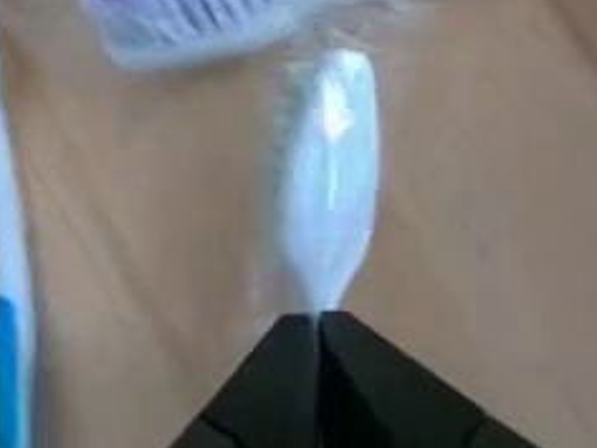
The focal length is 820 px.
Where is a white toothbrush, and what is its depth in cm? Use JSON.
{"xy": [332, 186], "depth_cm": 12.1}
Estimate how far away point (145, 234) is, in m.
0.137
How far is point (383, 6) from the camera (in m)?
0.118
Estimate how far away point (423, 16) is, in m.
0.116
